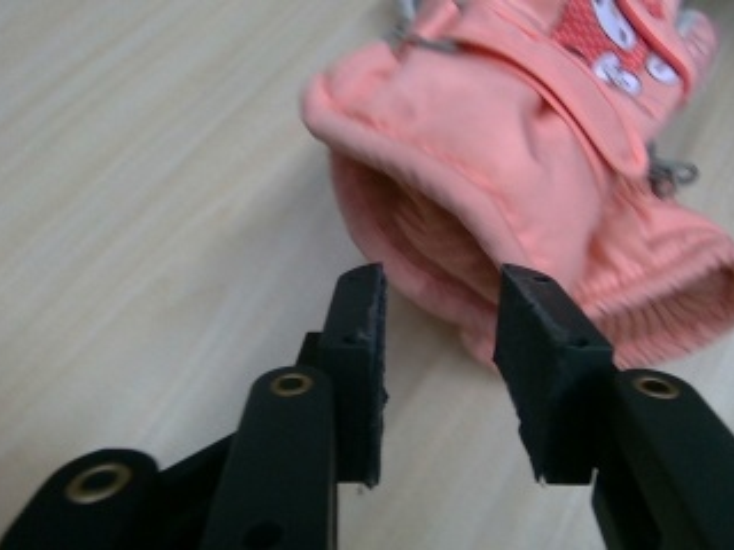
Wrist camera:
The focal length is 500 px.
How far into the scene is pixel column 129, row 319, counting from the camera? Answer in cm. 19.8 centimetres.
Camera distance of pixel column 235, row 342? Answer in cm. The camera is 19.3 centimetres from pixel column 235, row 342.
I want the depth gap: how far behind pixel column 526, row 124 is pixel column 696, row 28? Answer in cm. I'd say 5.7 centimetres.
